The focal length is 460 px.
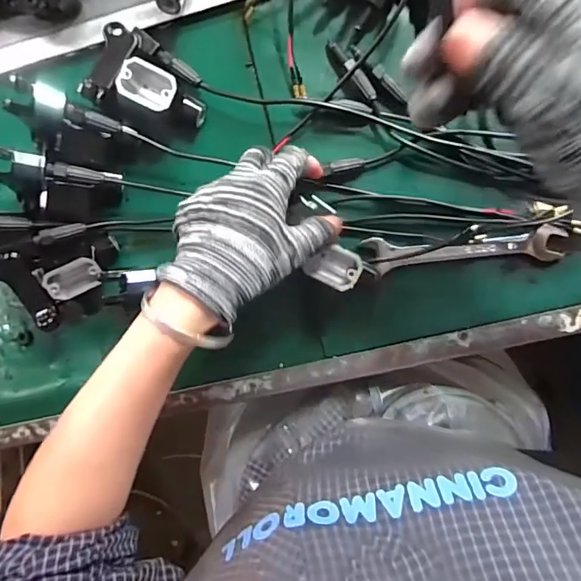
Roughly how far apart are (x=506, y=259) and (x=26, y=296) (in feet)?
1.154

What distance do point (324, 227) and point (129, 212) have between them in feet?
0.557

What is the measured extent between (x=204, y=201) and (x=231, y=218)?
0.027 metres

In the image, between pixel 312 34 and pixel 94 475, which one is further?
pixel 312 34

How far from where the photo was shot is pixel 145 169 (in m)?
0.357

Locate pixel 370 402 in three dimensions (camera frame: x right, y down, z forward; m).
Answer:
(0.064, 0.090, 0.368)

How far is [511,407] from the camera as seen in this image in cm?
40.6

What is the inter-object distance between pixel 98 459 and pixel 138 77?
0.836ft

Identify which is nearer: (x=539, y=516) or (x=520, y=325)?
(x=539, y=516)

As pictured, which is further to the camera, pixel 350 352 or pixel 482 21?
pixel 350 352

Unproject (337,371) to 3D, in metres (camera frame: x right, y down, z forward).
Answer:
(0.036, 0.063, 0.356)

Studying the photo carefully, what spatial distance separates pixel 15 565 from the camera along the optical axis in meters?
0.250

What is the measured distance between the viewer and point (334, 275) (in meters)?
0.321

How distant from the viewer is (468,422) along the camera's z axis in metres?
0.363

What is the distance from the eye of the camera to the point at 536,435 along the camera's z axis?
1.329 ft

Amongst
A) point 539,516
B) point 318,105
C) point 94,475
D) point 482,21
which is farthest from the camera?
point 318,105

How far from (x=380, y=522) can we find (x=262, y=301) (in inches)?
7.65

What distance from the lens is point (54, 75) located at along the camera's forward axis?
0.342m

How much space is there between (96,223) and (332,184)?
0.178 m

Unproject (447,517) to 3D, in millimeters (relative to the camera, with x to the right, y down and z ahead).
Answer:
(83, 120, 242)

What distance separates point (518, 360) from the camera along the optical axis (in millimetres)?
545

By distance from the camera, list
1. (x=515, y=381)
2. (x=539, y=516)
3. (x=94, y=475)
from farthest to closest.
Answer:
(x=515, y=381)
(x=94, y=475)
(x=539, y=516)

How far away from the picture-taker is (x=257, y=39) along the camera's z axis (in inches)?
13.10
